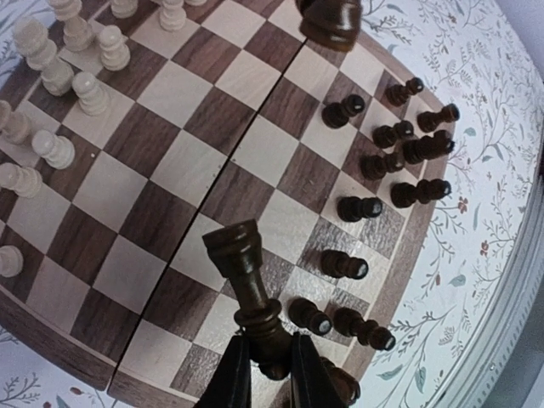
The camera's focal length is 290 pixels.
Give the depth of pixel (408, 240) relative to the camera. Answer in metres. 0.18
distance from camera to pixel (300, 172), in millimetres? 158
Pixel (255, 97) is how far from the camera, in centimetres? 15
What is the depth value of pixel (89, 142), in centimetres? 13
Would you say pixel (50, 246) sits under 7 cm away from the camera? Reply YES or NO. NO
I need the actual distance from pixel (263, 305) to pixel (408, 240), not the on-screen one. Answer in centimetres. 14
